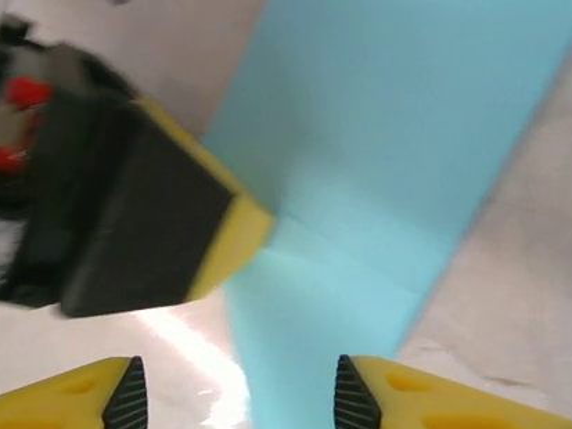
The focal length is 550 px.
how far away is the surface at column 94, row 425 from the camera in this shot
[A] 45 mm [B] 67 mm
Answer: B
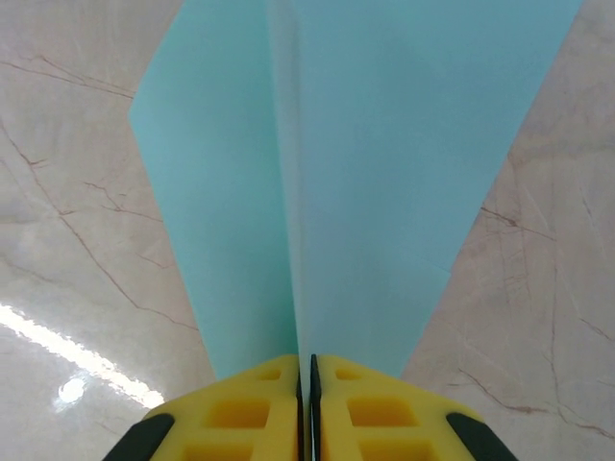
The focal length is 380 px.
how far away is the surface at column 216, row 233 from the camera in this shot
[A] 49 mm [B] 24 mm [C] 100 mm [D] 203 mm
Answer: C
